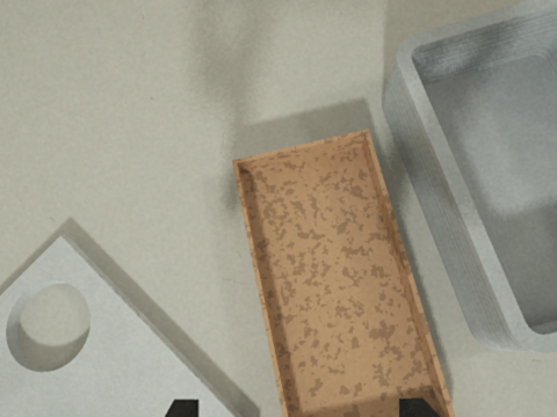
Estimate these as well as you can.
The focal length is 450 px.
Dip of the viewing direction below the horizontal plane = 73 degrees
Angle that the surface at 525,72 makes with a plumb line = 90 degrees
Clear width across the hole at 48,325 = 38 mm
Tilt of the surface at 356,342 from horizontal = 0 degrees
